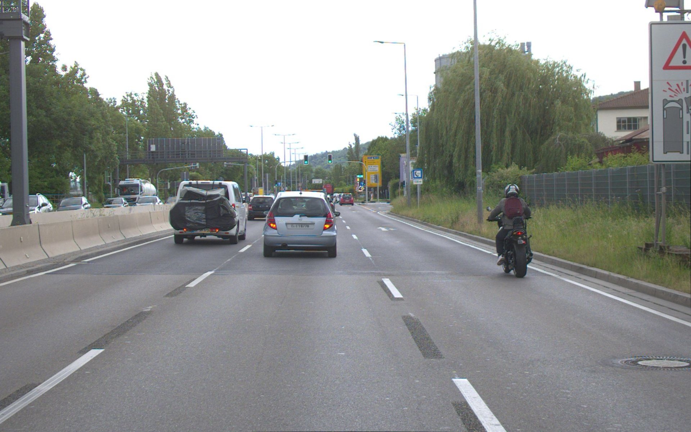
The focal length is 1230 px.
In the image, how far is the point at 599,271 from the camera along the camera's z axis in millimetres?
22687

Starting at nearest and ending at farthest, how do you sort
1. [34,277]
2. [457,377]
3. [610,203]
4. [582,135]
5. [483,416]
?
1. [483,416]
2. [457,377]
3. [34,277]
4. [610,203]
5. [582,135]

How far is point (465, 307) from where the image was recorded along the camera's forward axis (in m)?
16.8

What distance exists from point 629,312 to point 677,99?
6818 mm

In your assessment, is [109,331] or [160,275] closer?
[109,331]

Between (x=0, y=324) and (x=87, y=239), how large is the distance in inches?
646

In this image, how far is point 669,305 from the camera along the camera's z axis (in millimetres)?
17240

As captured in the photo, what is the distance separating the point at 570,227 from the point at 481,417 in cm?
2775

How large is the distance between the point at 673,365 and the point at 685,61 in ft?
37.8

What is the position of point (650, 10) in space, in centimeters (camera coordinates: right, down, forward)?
(541, -351, 2170)

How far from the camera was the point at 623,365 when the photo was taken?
11141mm

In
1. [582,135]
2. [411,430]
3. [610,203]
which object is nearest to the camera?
[411,430]

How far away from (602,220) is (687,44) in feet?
47.3

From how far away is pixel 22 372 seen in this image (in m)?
10.6

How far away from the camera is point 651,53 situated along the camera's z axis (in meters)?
21.8

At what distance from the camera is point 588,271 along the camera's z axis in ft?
78.5

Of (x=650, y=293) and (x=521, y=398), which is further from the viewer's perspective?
(x=650, y=293)

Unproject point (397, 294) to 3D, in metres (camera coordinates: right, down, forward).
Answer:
(0.82, 1.25, 18.70)

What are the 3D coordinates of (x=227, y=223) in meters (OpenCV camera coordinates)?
(-3.20, 0.32, 34.08)

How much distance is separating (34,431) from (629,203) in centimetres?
2944

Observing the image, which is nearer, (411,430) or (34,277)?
(411,430)

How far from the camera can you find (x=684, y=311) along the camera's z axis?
53.8ft

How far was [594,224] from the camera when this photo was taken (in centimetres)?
3564
